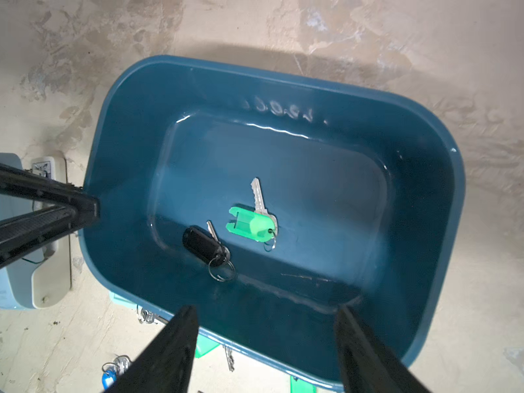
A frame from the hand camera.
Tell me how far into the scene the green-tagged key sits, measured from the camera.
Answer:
0.20 m.
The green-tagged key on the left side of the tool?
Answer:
Yes.
